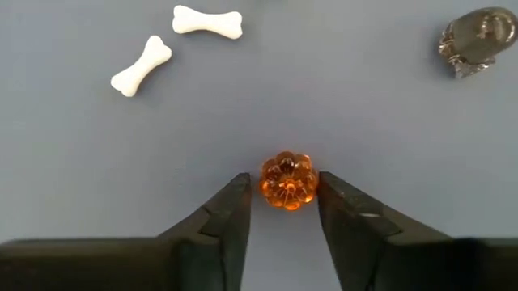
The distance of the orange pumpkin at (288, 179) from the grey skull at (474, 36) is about 8.0 cm.
